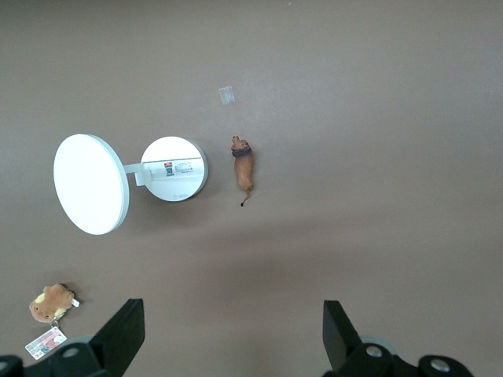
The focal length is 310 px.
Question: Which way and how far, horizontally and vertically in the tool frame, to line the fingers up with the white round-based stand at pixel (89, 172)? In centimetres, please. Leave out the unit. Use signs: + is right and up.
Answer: (-17.5, 6.8)

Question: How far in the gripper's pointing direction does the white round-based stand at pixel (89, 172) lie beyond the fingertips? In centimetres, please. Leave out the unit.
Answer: 18.3

